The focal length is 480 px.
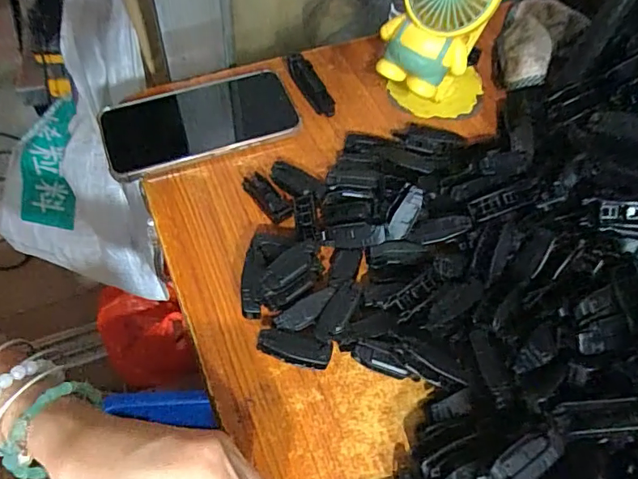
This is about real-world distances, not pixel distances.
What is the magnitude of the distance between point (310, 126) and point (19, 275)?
0.84 metres

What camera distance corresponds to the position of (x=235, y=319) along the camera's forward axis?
0.34 meters

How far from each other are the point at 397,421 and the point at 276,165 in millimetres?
213

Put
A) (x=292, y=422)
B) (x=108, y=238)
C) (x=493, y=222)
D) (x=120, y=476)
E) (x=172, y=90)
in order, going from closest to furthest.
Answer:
(x=120, y=476), (x=292, y=422), (x=493, y=222), (x=172, y=90), (x=108, y=238)

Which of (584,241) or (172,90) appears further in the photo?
(172,90)

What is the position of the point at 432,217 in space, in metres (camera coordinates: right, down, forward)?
(0.083, -0.016, 0.370)

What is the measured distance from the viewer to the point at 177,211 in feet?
1.25

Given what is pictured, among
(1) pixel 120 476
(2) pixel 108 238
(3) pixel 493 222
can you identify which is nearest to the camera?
(1) pixel 120 476

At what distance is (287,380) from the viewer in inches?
12.51

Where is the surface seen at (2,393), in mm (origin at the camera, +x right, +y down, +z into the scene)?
(-174, 84, 248)

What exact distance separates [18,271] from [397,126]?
0.89m

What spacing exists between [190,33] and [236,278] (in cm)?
23.7

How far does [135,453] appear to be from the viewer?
21.0 cm

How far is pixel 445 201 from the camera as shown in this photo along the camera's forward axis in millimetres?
368

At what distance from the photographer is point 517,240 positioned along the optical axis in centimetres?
34.9

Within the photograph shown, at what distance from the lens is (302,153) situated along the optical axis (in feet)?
1.38

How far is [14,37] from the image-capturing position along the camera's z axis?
52.77 inches

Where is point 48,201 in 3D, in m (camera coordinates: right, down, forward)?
(-0.439, -0.061, 0.742)

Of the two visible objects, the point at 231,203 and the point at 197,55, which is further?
the point at 197,55

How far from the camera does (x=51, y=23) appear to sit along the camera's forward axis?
0.96m

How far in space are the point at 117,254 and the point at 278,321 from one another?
1.353 ft

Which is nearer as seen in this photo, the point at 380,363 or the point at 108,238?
the point at 380,363

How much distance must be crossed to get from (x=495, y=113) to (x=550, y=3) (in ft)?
0.51
